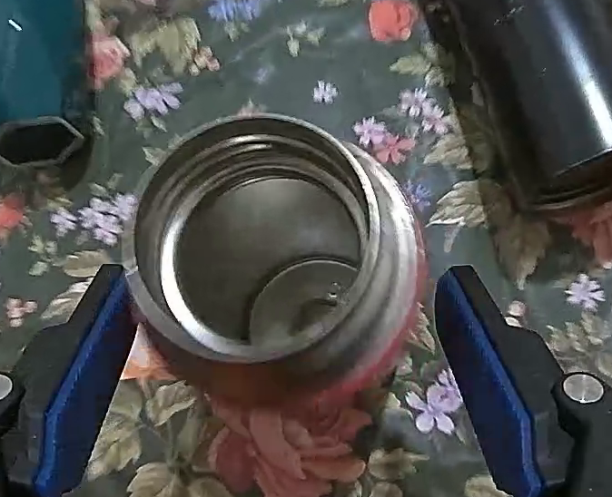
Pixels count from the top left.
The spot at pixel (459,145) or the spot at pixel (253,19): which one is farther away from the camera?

The spot at pixel (253,19)

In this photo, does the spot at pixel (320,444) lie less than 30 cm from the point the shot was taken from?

Yes

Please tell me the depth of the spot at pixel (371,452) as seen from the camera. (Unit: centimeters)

19.2 cm

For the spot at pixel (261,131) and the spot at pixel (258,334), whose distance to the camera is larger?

The spot at pixel (258,334)

